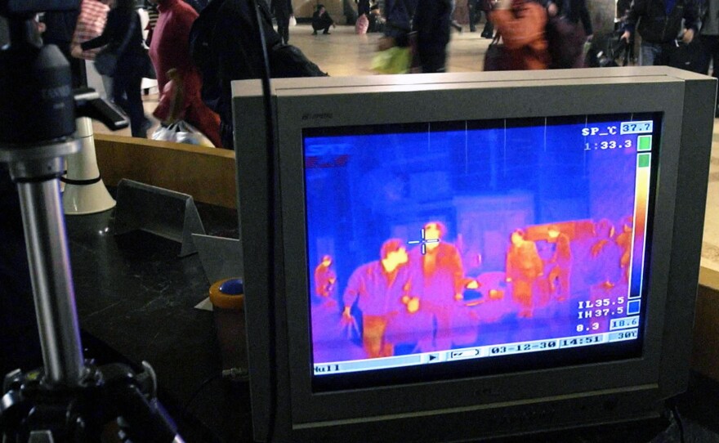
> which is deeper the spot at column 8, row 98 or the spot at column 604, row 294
the spot at column 604, row 294
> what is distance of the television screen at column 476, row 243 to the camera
about 125 centimeters
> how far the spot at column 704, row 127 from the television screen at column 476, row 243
about 29 centimeters
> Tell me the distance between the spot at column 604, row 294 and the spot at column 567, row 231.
about 9 centimeters
